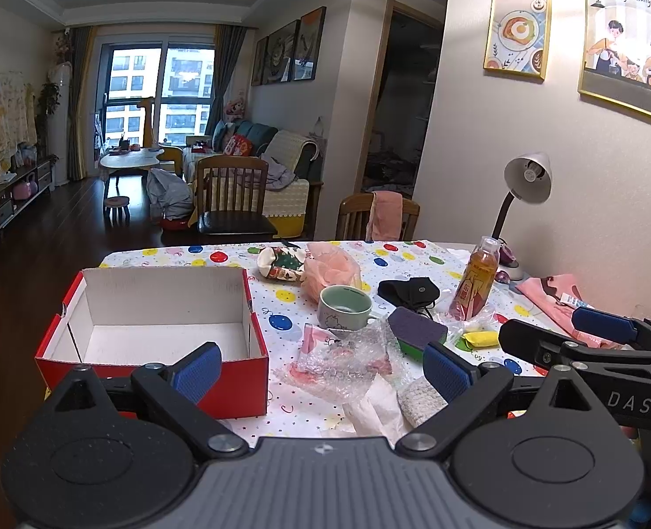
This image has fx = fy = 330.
[request] Compare the depth of point (332, 235) and point (220, 105). Which is farther? Tell me briefly.
[reply] Point (220, 105) is further.
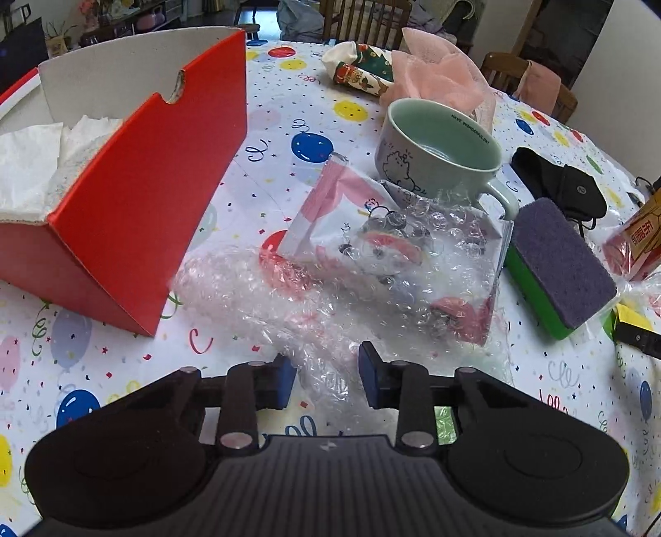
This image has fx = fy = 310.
[request] Compare the depth of point (389, 114) and point (362, 424). Which is farther? Tell me briefly.
[reply] Point (389, 114) is further.
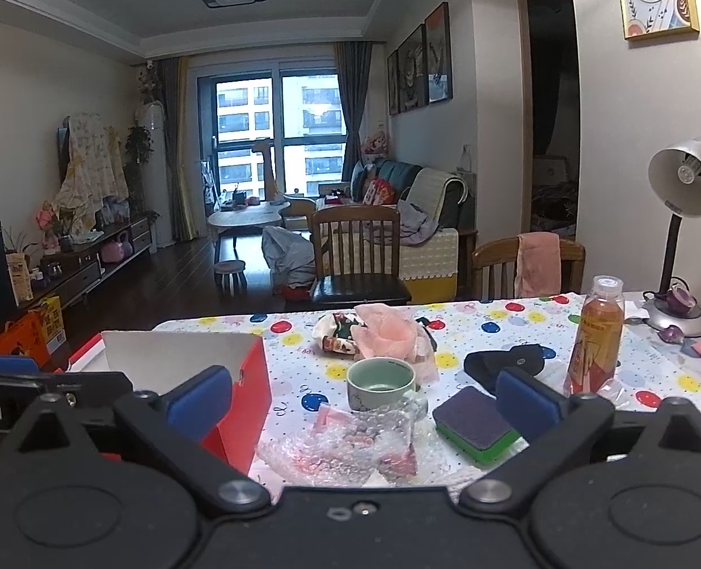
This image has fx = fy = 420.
[request] Compare the depth of point (130, 201) and point (406, 458). Which is farther? Tell me briefly.
[reply] Point (130, 201) is further.
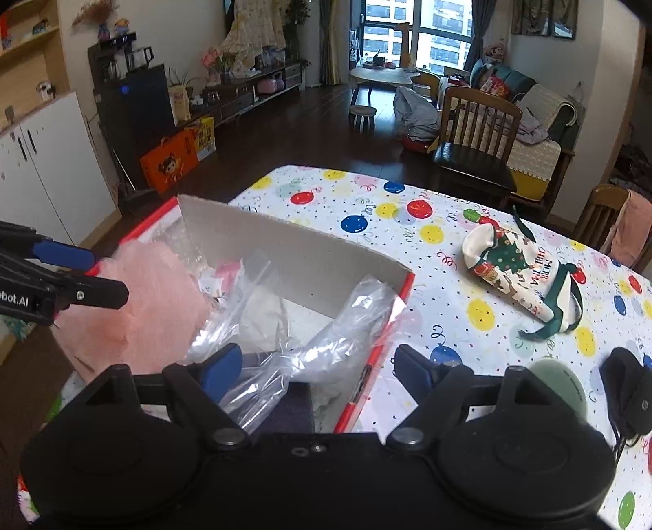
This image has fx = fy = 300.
[request] Compare the depth of point (159, 396) and point (420, 131). Which is farther? Tell me briefly.
[reply] Point (420, 131) is further.
